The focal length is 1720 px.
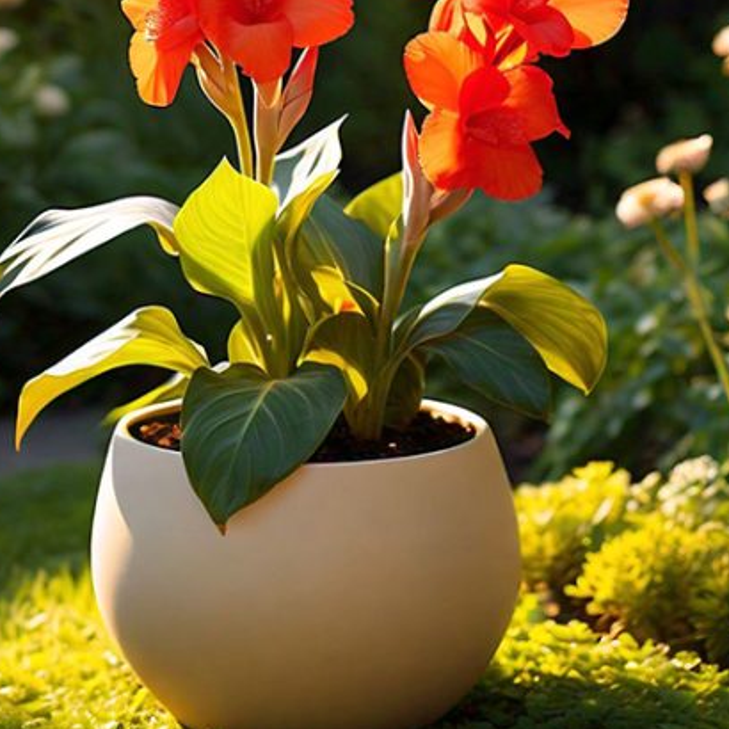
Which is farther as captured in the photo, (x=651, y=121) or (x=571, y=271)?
(x=651, y=121)

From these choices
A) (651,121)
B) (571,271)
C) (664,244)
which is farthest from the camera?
(651,121)

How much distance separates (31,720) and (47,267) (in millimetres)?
678

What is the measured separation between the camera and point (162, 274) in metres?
4.90

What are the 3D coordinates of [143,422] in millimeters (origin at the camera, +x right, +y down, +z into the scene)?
(-313, 82, 2428)

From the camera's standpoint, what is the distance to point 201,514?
7.04ft

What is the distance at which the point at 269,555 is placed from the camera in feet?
6.98

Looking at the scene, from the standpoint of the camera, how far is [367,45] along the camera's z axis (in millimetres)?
6436

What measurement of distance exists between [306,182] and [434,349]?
28cm

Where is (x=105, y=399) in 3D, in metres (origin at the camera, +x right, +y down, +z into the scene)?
(-0.73, 0.10, 4.81)

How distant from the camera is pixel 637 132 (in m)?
6.43

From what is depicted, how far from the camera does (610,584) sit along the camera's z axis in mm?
2646

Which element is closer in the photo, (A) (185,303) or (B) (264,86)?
(B) (264,86)

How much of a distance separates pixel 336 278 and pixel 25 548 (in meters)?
1.51

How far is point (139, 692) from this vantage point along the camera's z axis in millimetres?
2499

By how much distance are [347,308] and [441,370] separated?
1.83 m

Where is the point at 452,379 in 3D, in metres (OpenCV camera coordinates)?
(0.21, 0.04, 4.11)

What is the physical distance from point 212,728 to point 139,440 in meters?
0.40

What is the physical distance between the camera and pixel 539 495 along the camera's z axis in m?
3.16

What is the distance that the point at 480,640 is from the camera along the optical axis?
226 centimetres

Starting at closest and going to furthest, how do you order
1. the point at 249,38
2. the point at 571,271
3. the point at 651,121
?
1. the point at 249,38
2. the point at 571,271
3. the point at 651,121

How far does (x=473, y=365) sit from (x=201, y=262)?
0.38 metres
